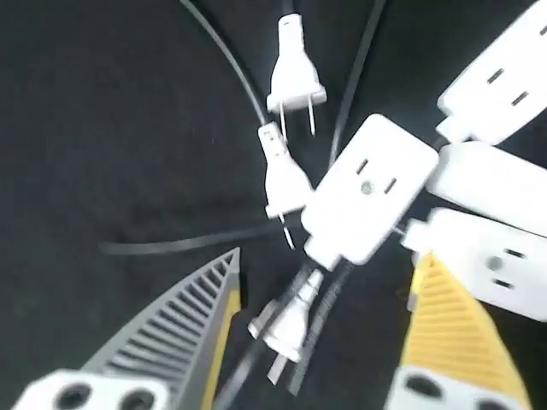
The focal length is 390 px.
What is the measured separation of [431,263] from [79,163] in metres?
0.16

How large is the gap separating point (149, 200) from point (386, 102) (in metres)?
0.12

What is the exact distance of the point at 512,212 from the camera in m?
0.14

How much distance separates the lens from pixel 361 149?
14.1 cm

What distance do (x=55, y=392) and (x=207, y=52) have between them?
0.15 meters

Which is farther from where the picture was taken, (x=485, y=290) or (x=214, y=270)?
(x=485, y=290)

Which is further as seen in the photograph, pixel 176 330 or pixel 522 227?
pixel 522 227

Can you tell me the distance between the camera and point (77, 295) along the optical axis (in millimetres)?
195

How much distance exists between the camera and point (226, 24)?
172 mm

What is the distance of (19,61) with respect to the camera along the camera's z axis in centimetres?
19.1

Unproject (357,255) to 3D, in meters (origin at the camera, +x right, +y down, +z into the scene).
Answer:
(0.034, 0.020, 0.142)

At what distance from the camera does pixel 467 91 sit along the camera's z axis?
139 millimetres

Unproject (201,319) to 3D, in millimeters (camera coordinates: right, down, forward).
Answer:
(-15, 29, 95)

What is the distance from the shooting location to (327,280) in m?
0.17

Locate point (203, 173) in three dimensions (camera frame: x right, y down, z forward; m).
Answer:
(-0.028, -0.012, 0.179)

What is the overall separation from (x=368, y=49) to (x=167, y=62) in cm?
8.9

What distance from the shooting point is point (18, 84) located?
19.2cm

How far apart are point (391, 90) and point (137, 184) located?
0.12 m

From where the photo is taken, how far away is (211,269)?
112 mm

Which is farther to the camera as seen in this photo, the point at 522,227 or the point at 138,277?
the point at 138,277

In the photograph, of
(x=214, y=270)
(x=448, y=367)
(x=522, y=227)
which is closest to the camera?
(x=448, y=367)

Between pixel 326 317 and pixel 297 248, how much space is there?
33 millimetres

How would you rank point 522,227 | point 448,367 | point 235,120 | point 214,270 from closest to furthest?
1. point 448,367
2. point 214,270
3. point 522,227
4. point 235,120
